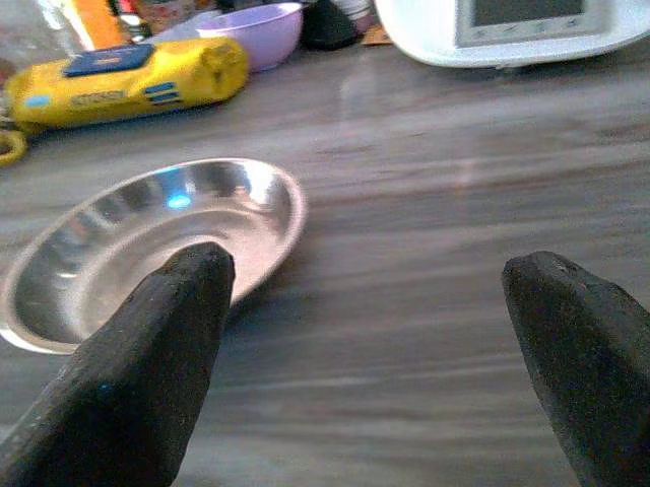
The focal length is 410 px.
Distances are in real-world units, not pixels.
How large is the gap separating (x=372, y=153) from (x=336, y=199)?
64 millimetres

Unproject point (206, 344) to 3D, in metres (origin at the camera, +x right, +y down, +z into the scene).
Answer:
(-0.024, 0.022, 0.084)

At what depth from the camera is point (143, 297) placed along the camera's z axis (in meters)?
0.072

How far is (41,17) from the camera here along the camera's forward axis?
2.370ft

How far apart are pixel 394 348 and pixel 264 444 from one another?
2.46 inches

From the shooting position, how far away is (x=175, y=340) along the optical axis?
2.76 inches

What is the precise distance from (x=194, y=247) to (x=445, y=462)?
0.106 metres

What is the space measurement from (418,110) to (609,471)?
33.4 centimetres

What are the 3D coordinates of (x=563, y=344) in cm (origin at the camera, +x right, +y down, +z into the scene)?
(4.6, 2.0, 7.8)

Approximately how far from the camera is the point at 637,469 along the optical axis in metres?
0.060

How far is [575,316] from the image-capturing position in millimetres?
73

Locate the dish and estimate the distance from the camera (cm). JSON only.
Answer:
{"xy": [153, 245], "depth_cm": 25.4}

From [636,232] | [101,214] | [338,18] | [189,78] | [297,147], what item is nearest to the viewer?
[636,232]

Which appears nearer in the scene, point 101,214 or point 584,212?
point 584,212

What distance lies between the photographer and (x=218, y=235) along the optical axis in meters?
0.247

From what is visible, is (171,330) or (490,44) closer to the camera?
(171,330)

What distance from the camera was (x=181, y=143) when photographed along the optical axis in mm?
395

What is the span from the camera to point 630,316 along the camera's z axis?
0.068 m
